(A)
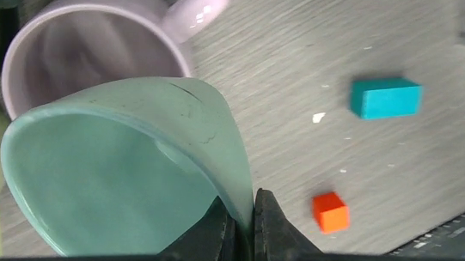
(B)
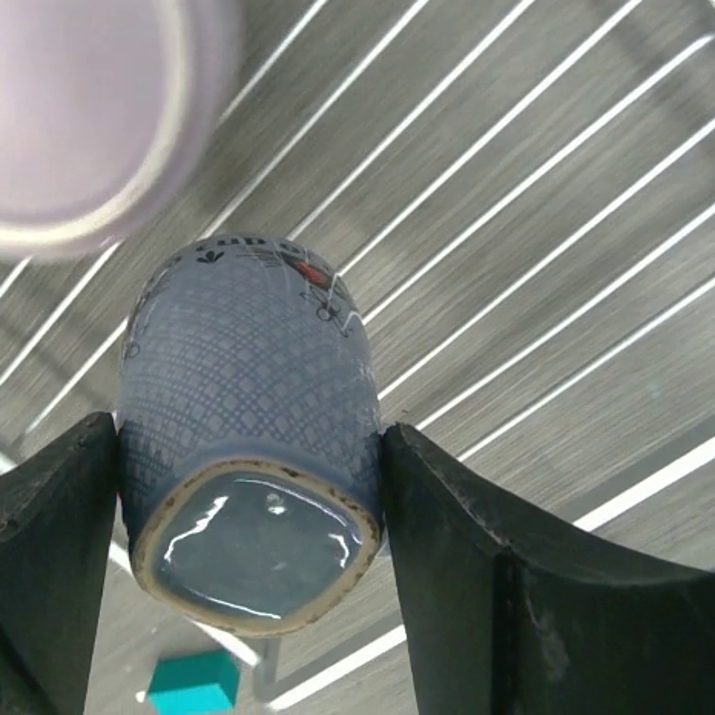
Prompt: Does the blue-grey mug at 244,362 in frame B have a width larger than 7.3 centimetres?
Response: No.

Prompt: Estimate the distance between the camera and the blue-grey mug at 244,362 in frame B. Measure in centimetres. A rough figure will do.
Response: Measured from the camera, the blue-grey mug at 244,362 in frame B is 14 centimetres away.

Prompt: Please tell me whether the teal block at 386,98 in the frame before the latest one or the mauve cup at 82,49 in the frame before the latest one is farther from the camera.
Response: Comparing the mauve cup at 82,49 in the frame before the latest one and the teal block at 386,98 in the frame before the latest one, the more distant object is the teal block.

